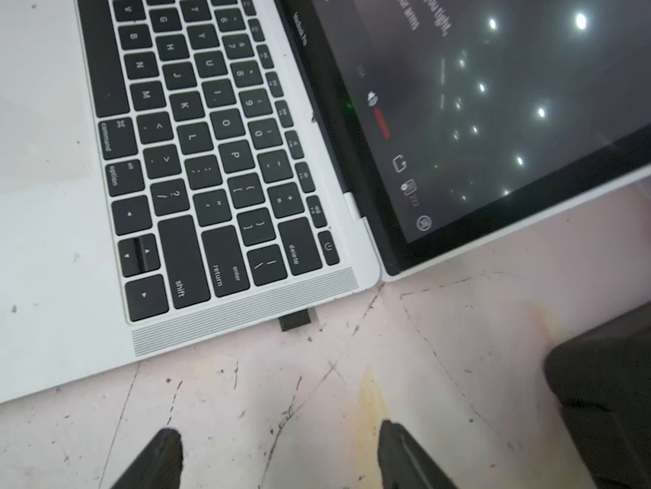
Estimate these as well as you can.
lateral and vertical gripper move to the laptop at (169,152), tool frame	left: 6 cm and up: 6 cm
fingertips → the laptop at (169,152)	14 cm
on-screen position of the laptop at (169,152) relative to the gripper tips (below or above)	above
